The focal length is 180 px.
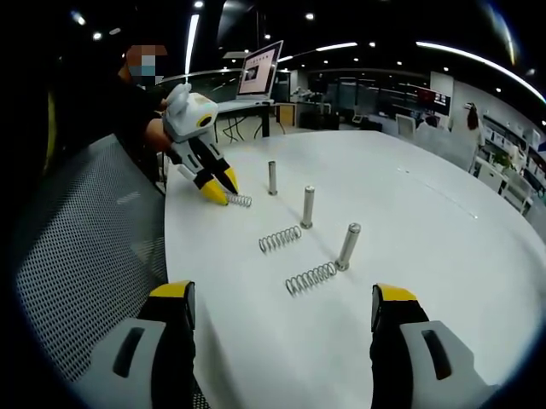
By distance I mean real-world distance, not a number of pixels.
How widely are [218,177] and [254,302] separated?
0.706ft

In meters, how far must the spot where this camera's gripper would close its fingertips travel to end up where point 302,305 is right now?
0.043

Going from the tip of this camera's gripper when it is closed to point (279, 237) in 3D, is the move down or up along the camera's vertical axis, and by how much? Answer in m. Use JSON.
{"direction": "up", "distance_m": 0.024}

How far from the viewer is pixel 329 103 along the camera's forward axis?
427.7 centimetres

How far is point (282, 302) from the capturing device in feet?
0.504

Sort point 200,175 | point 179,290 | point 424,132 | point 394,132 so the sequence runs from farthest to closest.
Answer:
1. point 394,132
2. point 424,132
3. point 200,175
4. point 179,290

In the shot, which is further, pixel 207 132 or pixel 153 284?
pixel 207 132

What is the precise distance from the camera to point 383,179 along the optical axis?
1.244 ft

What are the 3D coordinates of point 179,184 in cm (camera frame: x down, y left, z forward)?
(-5.3, 22.6, 36.2)

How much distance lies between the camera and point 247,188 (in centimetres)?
33.6

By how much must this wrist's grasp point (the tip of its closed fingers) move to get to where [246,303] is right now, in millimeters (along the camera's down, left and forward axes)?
(29, 36, 27)

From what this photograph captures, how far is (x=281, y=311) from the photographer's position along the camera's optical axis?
5.75 inches

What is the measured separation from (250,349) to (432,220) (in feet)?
1.145

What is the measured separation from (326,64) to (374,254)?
5950mm

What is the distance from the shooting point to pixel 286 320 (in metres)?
0.138

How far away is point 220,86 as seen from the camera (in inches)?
163.81

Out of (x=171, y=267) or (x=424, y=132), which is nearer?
(x=171, y=267)

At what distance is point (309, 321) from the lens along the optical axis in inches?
5.37

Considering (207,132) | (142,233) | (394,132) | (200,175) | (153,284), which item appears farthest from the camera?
(394,132)

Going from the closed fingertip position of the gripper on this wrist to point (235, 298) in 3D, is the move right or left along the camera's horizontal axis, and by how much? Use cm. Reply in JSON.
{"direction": "left", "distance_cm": 4.7}

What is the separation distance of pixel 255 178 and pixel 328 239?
0.212 metres

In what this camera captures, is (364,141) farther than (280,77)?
No

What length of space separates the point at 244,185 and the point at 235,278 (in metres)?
0.208

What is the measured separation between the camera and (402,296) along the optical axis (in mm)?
77

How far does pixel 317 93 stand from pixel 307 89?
0.518 metres

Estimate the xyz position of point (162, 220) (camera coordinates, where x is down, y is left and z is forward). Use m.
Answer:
(0.022, 0.210, 0.275)

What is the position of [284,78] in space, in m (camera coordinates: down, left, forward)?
(-3.749, -0.139, 4.279)
